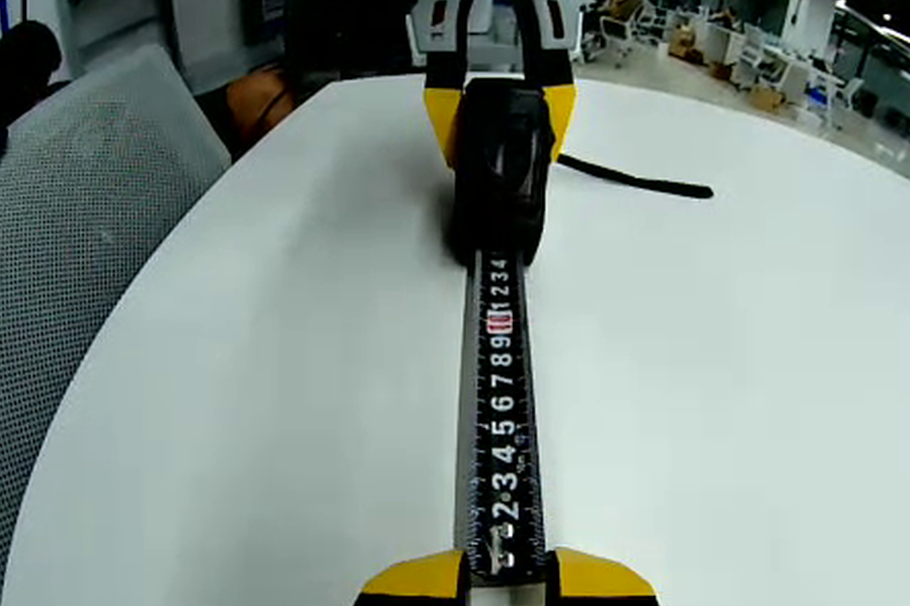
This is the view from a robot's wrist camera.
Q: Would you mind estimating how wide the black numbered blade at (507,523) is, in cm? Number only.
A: 2.4
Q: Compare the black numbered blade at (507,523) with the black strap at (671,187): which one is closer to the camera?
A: black numbered blade
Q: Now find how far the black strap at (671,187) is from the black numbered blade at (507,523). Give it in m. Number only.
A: 0.276
